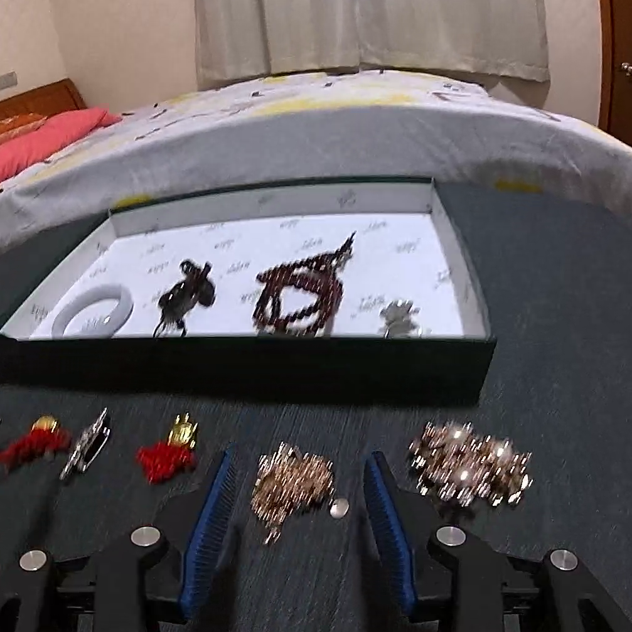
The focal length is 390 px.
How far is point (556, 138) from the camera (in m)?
0.366
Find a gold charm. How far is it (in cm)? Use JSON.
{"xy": [291, 482], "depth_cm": 14.7}
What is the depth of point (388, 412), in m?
0.172
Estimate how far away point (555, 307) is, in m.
0.211
